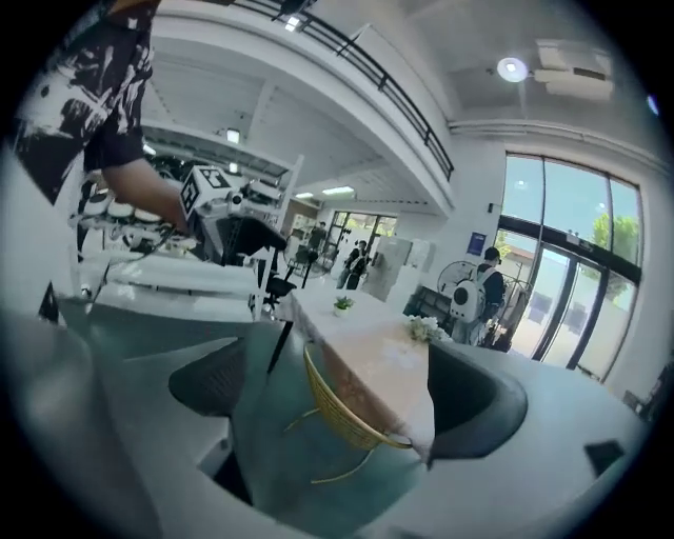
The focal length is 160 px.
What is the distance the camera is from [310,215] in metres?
5.730

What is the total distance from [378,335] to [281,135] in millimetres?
3366

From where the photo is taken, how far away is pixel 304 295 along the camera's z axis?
2.820 feet

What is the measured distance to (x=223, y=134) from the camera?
2034 mm

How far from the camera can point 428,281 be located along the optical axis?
136.04 inches

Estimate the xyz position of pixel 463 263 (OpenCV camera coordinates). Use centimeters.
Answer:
(269.1, -5.5, 283.7)

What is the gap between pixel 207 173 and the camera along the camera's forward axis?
205 mm

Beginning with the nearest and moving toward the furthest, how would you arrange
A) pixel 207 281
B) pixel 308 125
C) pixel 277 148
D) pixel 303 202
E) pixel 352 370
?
pixel 352 370
pixel 207 281
pixel 308 125
pixel 277 148
pixel 303 202

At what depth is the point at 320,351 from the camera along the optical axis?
540mm

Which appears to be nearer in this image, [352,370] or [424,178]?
[352,370]

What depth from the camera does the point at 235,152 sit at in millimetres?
1150

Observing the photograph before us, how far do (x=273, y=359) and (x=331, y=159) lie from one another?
356.0 centimetres

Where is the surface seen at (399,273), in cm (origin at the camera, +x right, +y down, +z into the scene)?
(148.8, 16.2, 359.5)

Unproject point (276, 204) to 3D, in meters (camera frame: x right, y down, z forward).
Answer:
(-0.560, -0.576, 1.380)

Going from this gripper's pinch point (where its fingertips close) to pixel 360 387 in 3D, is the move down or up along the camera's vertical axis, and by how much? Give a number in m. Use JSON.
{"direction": "down", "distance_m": 0.283}

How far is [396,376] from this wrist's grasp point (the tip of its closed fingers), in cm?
47.1

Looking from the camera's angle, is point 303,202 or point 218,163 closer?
point 218,163

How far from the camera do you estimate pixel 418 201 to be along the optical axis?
3794 mm

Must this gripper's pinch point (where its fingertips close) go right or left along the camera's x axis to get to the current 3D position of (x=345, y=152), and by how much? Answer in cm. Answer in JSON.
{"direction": "right", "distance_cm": 18.5}

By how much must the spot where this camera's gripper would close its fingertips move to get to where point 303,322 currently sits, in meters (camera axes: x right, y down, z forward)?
(-0.139, 0.200, 0.577)

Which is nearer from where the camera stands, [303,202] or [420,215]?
[420,215]

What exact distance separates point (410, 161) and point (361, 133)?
2.794ft

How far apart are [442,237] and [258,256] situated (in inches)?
149.63

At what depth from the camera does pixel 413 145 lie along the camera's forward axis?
1.766m

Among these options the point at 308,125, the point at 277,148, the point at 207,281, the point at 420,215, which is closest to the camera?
the point at 207,281

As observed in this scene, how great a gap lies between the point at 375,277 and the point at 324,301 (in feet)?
11.490

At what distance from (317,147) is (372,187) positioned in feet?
6.158
